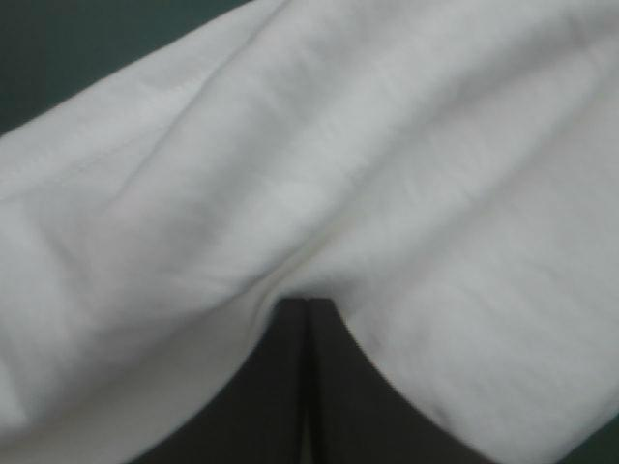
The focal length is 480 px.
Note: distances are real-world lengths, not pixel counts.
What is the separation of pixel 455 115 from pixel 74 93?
0.331ft

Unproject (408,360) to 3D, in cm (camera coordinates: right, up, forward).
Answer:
(2.6, -3.8, 12.0)

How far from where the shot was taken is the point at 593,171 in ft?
0.43

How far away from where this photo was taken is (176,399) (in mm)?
119

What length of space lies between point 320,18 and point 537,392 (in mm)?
110

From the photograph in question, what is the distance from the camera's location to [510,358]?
0.12 m

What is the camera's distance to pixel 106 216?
0.12 m

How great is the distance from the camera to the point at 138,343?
0.375ft

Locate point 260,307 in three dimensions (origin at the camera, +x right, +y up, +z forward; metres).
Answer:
(-0.011, -0.025, 0.120)

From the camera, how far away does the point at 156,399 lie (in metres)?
0.12

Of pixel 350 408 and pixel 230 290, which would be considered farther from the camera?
pixel 230 290

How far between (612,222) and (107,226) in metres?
0.13

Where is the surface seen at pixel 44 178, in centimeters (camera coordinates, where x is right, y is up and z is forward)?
(-6.5, 0.7, 12.1)

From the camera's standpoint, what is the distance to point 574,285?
12.6 cm

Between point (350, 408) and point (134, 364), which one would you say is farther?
point (134, 364)

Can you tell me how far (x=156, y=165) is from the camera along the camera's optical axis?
11.7 centimetres

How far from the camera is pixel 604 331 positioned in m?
0.12

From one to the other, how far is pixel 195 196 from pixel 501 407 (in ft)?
0.30

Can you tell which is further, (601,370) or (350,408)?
(601,370)

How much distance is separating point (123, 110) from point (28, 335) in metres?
0.06

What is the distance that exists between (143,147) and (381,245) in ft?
0.21
